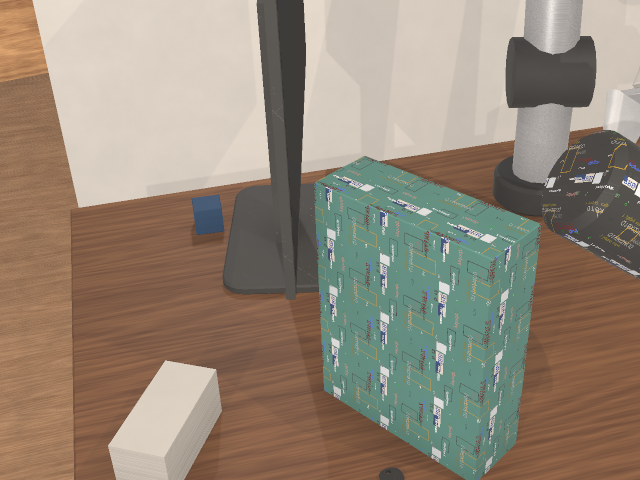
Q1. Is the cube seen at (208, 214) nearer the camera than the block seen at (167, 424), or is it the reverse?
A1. The block

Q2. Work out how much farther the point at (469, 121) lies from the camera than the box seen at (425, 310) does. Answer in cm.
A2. 78.6 cm

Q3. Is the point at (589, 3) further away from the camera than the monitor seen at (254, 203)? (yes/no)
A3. Yes

